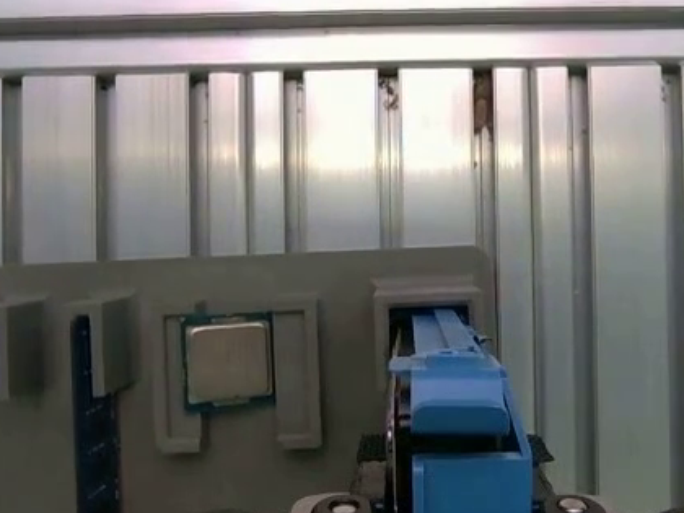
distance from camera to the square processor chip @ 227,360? Measured from the camera, the square processor chip @ 227,360 is 10.2 inches away.
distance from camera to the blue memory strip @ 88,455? Measured from the camera, the blue memory strip @ 88,455 is 10.1 inches away.
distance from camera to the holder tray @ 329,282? Measured from the camera, the holder tray @ 329,282 is 10.4 inches away.
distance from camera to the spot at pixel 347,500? Measured from the camera, the spot at pixel 347,500 is 4.7 inches away.
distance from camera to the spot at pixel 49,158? Measured from the camera, the spot at pixel 49,158 is 11.1 inches away.
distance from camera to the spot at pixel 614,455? Measured from the camera, the spot at pixel 614,455 is 10.4 inches away.
